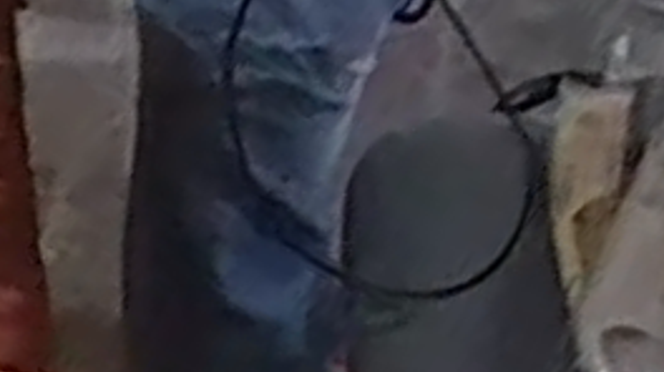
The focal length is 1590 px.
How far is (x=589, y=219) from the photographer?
3.778 feet

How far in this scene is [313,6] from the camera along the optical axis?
0.973 m

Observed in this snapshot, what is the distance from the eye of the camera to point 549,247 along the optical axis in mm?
1157

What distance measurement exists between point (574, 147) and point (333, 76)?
269 millimetres

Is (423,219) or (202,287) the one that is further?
(423,219)

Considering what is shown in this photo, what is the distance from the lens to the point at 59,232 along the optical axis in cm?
176.6

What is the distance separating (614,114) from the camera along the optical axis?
1.220 metres

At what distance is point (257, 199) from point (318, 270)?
68 mm

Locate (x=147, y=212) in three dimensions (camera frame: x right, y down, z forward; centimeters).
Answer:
(-12.5, 1.8, 108.3)

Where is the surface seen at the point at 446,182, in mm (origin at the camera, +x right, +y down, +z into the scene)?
(89, -3, 1238)

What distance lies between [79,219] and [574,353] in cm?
82.6

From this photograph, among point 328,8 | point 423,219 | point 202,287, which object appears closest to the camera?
point 328,8

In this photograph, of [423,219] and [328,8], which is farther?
[423,219]

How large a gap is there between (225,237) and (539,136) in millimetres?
286

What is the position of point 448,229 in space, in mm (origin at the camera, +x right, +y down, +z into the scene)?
(92, 34, 1247)

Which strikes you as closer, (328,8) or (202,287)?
(328,8)

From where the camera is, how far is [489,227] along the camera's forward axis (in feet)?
4.094

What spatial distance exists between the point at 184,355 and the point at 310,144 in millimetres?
207

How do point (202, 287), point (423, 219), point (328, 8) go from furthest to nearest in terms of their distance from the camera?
point (423, 219) → point (202, 287) → point (328, 8)

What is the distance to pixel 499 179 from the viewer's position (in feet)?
4.023

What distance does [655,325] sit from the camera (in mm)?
994

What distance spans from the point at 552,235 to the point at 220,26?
33.1cm

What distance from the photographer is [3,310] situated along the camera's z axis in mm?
646
